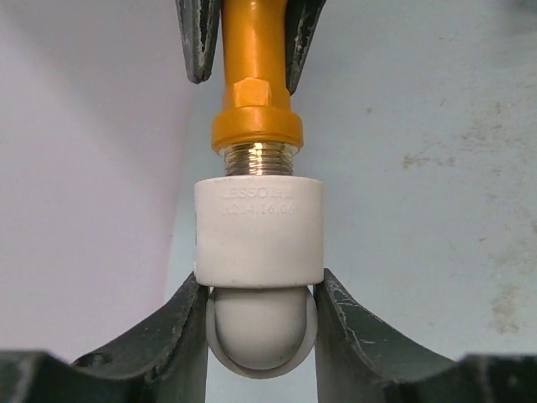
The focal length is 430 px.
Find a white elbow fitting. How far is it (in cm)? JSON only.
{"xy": [259, 211], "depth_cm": 11.0}
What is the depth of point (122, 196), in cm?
68.9
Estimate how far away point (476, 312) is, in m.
0.319
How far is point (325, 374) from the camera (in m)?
0.109
